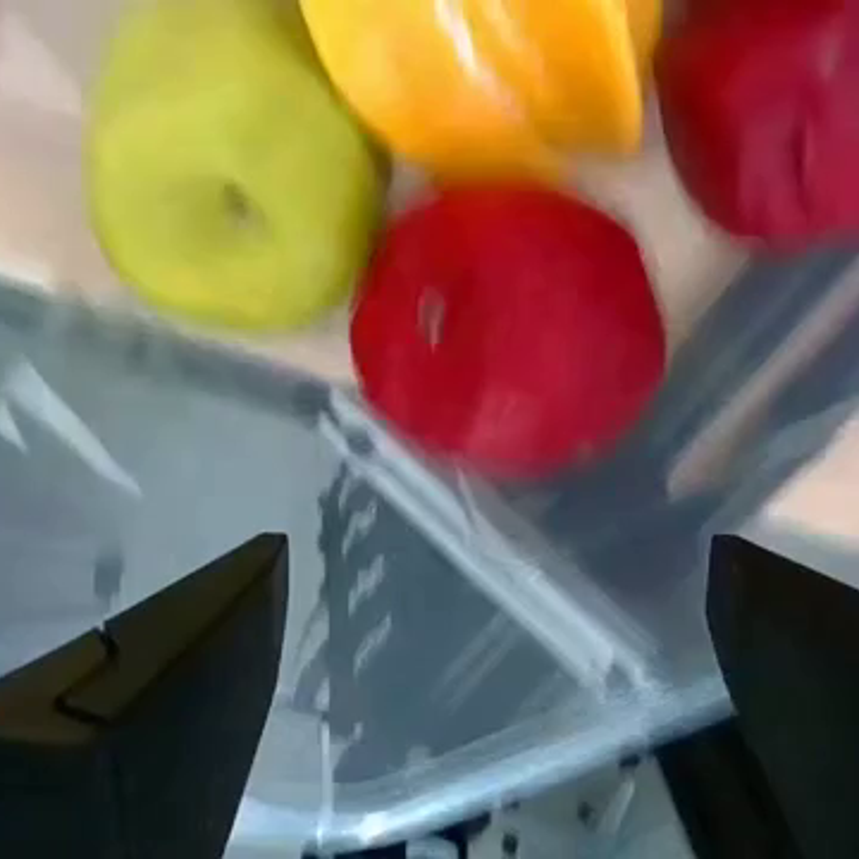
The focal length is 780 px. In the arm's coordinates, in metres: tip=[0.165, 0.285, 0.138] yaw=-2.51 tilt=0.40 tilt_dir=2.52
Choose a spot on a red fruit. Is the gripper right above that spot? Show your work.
Red fruit: at (509, 323)
Spot straight below the gripper: (437, 308)
Offset right in the picture ≈ 0.014 m
Offset up in the picture ≈ 0.000 m
Picture right, in the arm's axes = (cos(yaw), sin(yaw)) = (cos(-2.51), sin(-2.51)) = (-0.807, -0.590)
Picture up, in the arm's axes = (-sin(yaw), cos(yaw)) = (0.590, -0.807)
Move = offset right × picture right + offset up × picture up = 0.014 × (-0.807, -0.590) + 0.000 × (0.590, -0.807) = (-0.011, -0.008) m
Goal = tip + move = (0.165, 0.285) + (-0.011, -0.008) = (0.154, 0.277) m
Length of the move = √((-0.011)² + (-0.008)²) = 0.014 m
Lined up (within 0.02 m)? 0.014 < 0.02, so yes
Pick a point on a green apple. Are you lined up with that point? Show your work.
Green apple: at (237, 153)
Spot straight below the gripper: (437, 308)
Offset right in the picture ≈ -0.037 m
Offset up in the picture ≈ 0.028 m
Picture right, in the arm's axes = (cos(yaw), sin(yaw)) = (cos(-2.51), sin(-2.51)) = (-0.807, -0.590)
Picture up, in the arm's axes = (-sin(yaw), cos(yaw)) = (0.590, -0.807)
Move = offset right × picture right + offset up × picture up = -0.037 × (-0.807, -0.590) + 0.028 × (0.590, -0.807) = (0.046, -0.001) m
Goal = tip + move = (0.165, 0.285) + (0.046, -0.001) = (0.211, 0.284) m
Length of the move = √(0.046² + (-0.001)²) = 0.046 m
Lined up (within 0.02 m)? 0.046 ≥ 0.02, so no
